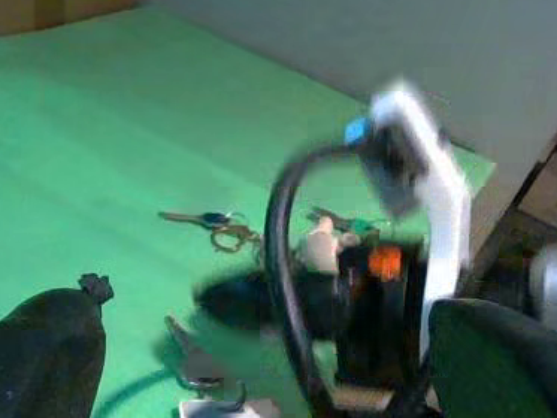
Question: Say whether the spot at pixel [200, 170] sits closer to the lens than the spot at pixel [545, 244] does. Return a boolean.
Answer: False

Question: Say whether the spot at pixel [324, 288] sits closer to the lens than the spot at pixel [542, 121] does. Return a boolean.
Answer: True

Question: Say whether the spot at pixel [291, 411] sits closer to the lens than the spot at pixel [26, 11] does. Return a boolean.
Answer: True

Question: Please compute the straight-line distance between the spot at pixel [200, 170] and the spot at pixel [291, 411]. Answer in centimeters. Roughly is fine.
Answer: 23 centimeters.

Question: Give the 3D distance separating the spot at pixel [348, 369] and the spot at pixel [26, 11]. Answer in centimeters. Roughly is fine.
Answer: 56 centimeters.

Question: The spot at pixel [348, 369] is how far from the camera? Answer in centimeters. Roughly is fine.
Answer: 21 centimeters.

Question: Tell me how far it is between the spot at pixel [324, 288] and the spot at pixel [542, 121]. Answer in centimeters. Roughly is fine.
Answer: 50 centimeters.

